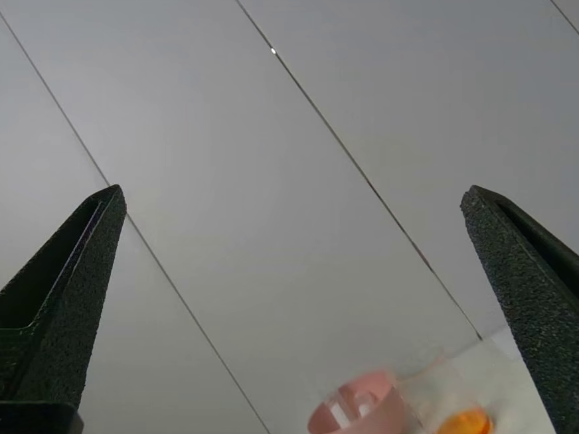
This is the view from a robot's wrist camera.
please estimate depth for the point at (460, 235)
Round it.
74 centimeters or so.

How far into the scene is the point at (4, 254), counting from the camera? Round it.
I'd estimate 82 centimeters.

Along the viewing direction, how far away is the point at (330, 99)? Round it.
It's about 74 centimeters away.

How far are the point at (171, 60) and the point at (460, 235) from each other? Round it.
About 59 centimeters.

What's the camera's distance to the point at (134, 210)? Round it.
Roughly 78 centimeters.

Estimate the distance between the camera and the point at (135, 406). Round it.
Depth: 80 centimeters.

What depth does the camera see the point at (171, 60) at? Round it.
Roughly 77 centimeters.

